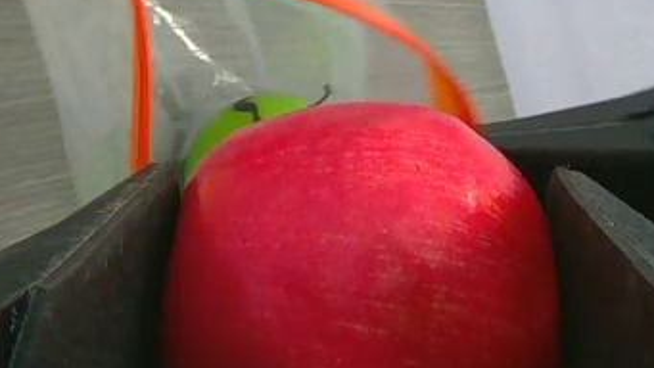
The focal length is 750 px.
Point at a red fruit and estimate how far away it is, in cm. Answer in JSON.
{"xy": [361, 309], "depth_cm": 10.9}
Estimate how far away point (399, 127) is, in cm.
13.0
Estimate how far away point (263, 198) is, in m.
0.12
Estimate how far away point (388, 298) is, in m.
0.11
